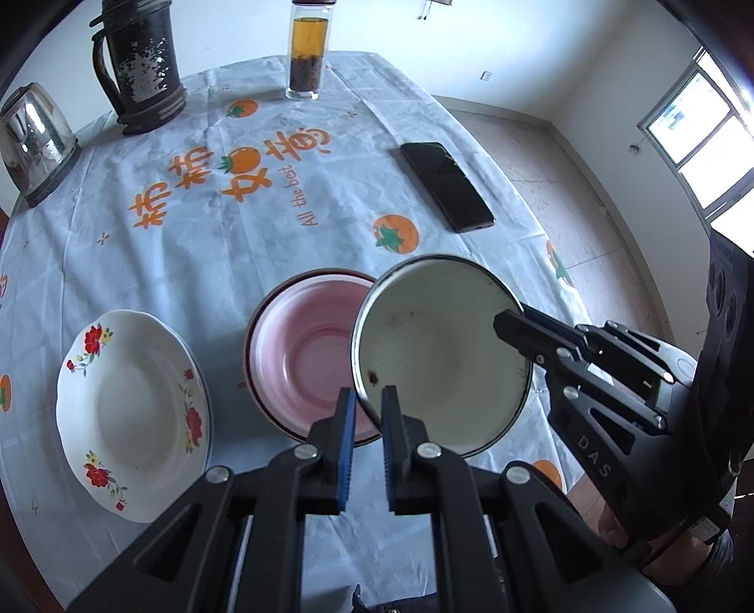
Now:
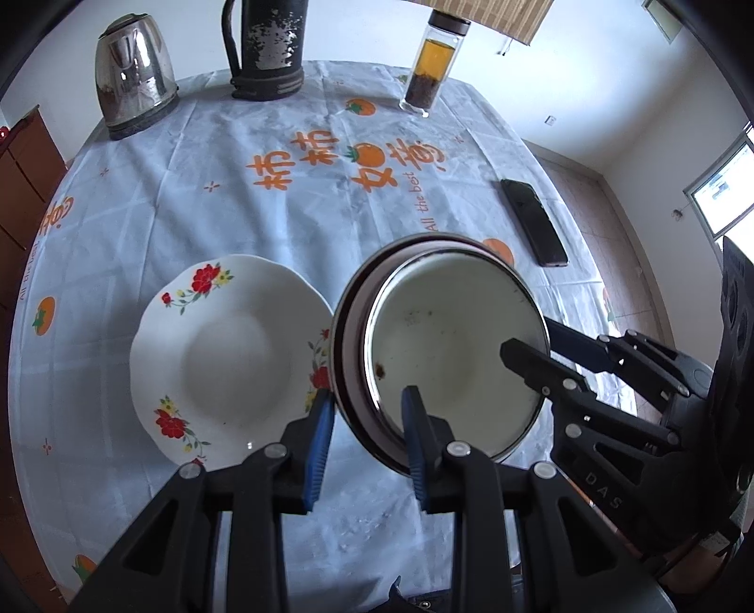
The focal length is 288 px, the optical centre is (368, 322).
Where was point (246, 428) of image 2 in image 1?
[151, 471]
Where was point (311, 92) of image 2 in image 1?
[195, 107]
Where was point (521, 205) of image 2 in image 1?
[428, 168]
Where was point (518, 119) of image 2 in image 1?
[452, 80]
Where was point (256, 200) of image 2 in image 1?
[136, 243]
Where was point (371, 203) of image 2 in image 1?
[242, 213]
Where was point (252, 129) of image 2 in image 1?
[136, 166]
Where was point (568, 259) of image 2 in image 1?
[495, 217]
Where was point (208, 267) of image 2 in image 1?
[93, 328]
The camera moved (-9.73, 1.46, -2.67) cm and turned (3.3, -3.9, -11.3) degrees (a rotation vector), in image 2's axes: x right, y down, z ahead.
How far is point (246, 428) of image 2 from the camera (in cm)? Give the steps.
In image 1: (151, 471)
Lens distortion: too large to triangulate
Estimated depth ~ 20.2 cm
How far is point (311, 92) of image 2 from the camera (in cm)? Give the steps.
In image 1: (195, 107)
Lens distortion: too large to triangulate
Estimated depth ~ 39.5 cm
